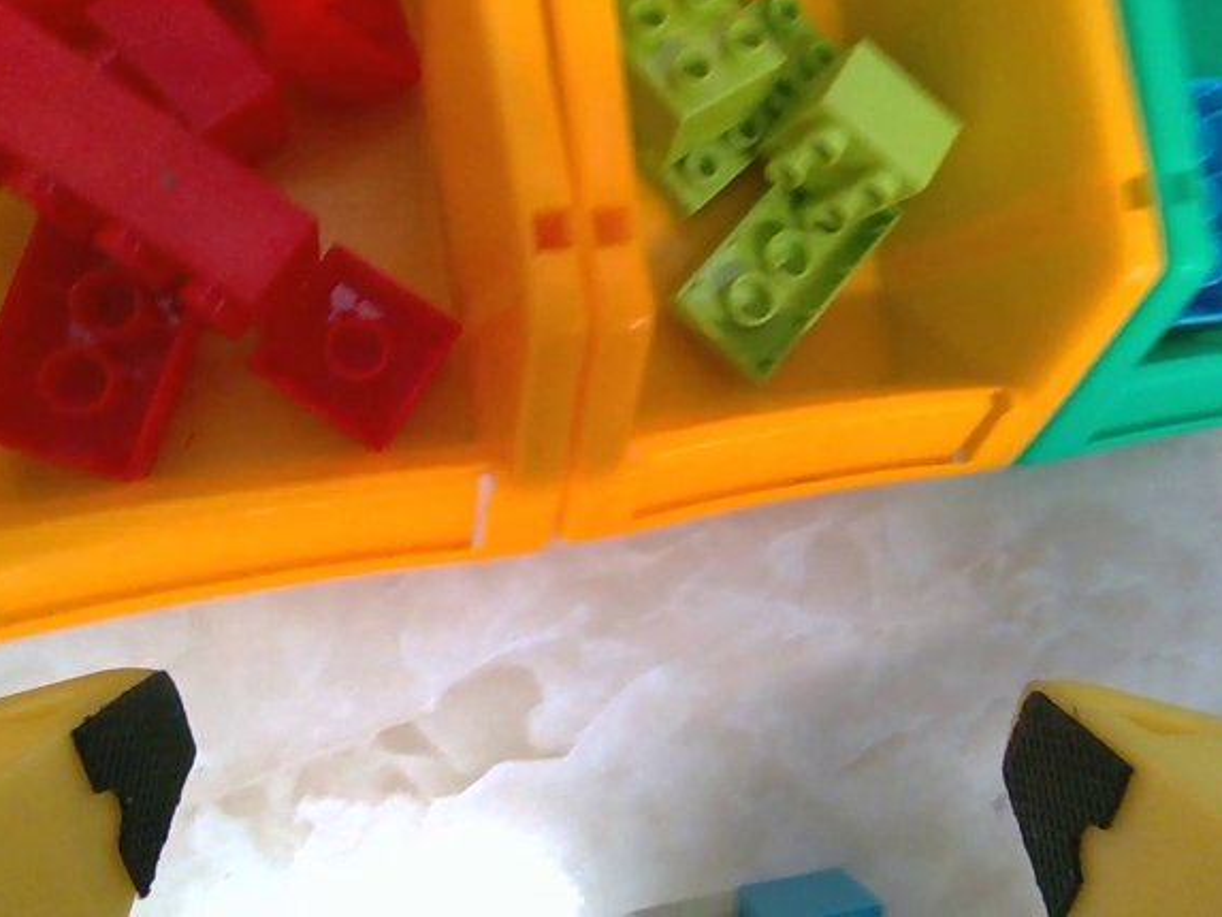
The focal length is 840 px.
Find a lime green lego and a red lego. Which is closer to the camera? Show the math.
Lime green lego: pixel (783, 265), depth ≈ 21.9 cm
Red lego: pixel (352, 346), depth ≈ 17.8 cm
Comparison: 17.8 < 21.9
Closer to the camera: red lego
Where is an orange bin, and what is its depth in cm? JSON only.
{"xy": [1016, 267], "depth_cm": 19.3}
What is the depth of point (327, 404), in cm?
17.5
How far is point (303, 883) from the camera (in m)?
0.190
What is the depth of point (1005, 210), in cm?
19.3
